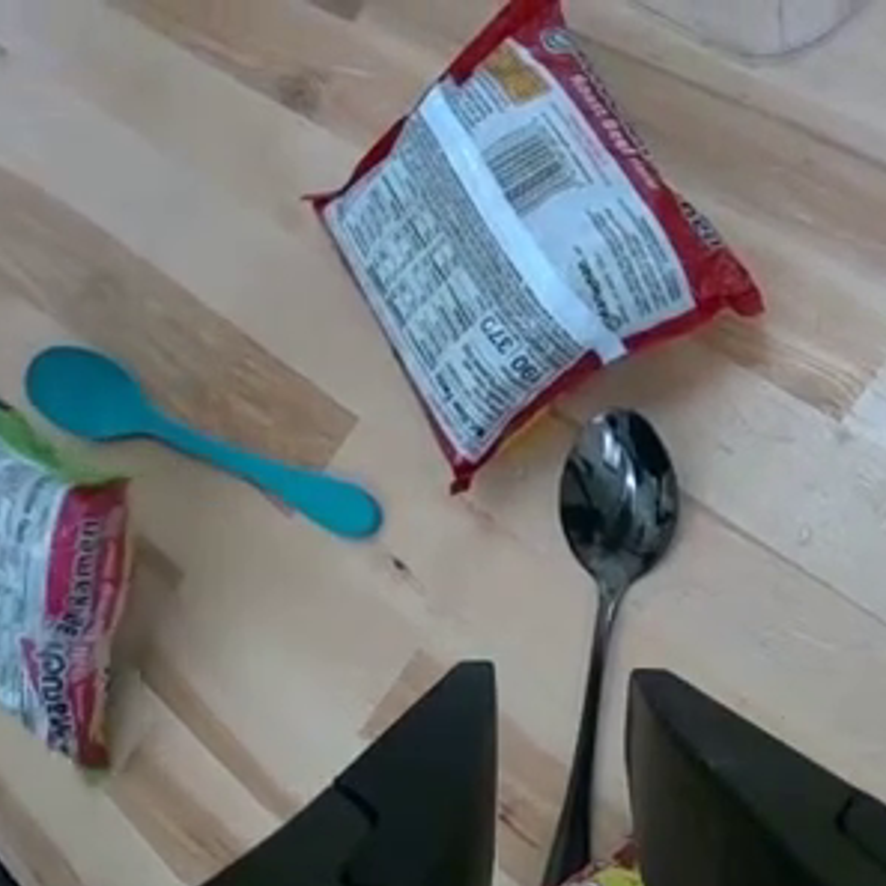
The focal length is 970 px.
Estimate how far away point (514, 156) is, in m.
0.317
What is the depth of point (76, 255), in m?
0.443
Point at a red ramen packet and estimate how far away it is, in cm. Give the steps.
Location: (538, 264)
Edge pixels: (375, 311), (647, 150)
Apparent span = √((647 − 375)² + (311 − 150)²) = 316 px
Actual span ≈ 10.5 cm
Distance = focal length × actual span / apparent span = 970 × 10.5 / 316 = 32.2 cm
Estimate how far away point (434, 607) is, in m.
0.342
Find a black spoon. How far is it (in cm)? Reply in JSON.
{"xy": [616, 481], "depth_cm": 30.4}
